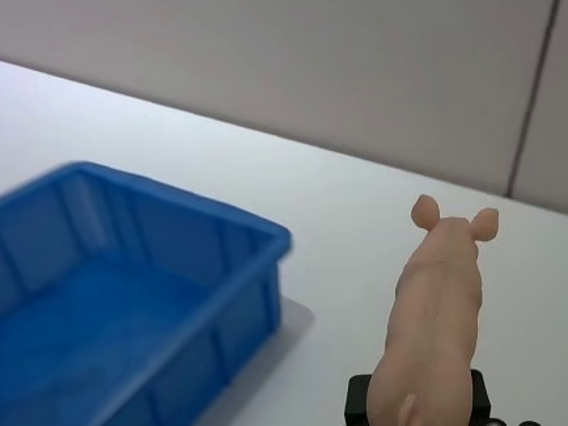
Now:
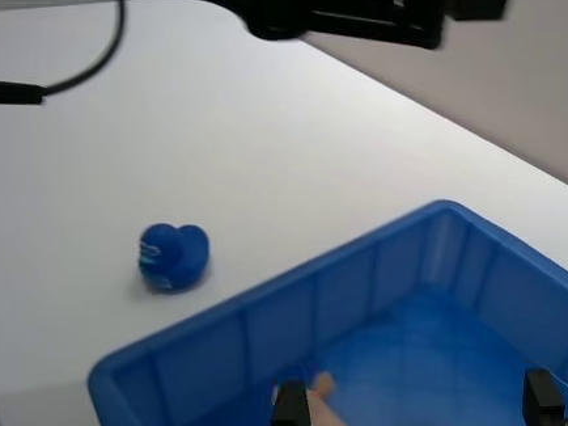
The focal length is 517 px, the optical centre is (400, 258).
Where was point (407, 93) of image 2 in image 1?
[94, 85]
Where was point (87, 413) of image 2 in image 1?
out of view
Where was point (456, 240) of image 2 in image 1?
[99, 199]
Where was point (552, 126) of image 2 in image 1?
[229, 82]
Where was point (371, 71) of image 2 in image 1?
[52, 71]
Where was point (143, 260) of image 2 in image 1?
out of view
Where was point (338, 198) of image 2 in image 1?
hidden
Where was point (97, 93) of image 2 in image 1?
out of view
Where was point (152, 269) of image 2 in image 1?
out of view
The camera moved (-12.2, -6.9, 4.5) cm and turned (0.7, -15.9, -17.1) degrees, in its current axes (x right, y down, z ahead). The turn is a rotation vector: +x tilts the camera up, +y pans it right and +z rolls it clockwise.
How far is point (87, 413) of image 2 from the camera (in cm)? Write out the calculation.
In image 1: out of view, so can't triangulate
Estimated depth: about 28.0 cm
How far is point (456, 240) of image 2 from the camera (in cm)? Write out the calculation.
In image 1: (99, 199)
Lens distortion: small
With the camera's turn undone = (99, 199) rotated by (-0.7, 15.9, 17.1) degrees = (292, 154)
Shift in x = 292 - 456 = -164 px
Pixels from centre = 292 - 400 = -108 px
Depth = (focal length * move right - pixels from centre * move ahead) / shift = (517 * (-12.2) - (-108) * 4.5) / (-164) = (-6307.4 - (-486)) / (-164) = -5821.4 / (-164) = 35.5 cm
